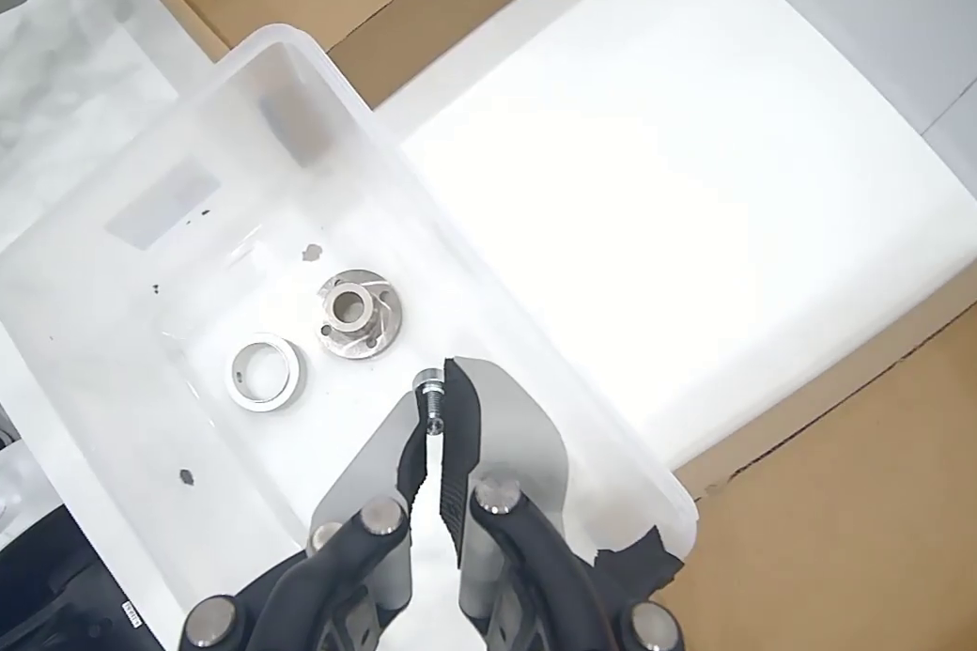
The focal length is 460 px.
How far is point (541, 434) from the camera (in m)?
0.099
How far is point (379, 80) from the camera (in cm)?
28.6
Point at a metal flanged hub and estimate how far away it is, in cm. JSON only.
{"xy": [360, 304], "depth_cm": 29.7}
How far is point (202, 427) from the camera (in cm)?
29.9
